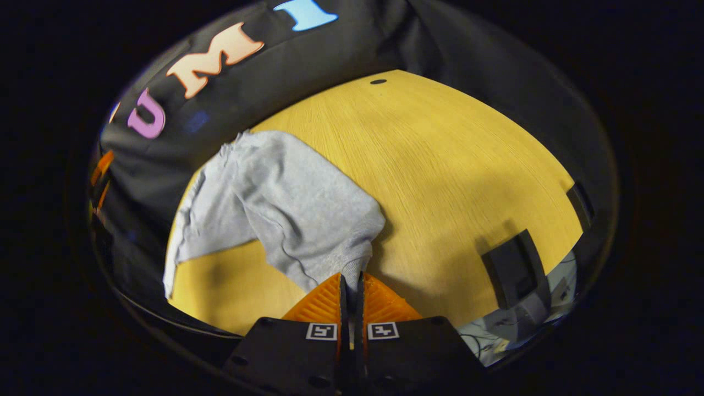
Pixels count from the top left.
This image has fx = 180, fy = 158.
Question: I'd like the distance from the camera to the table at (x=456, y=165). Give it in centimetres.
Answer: 20.1 centimeters

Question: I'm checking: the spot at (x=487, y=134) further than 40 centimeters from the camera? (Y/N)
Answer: N

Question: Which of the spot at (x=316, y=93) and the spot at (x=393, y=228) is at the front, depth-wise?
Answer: the spot at (x=393, y=228)

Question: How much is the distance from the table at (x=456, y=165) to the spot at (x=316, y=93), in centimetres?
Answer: 63.0 centimeters

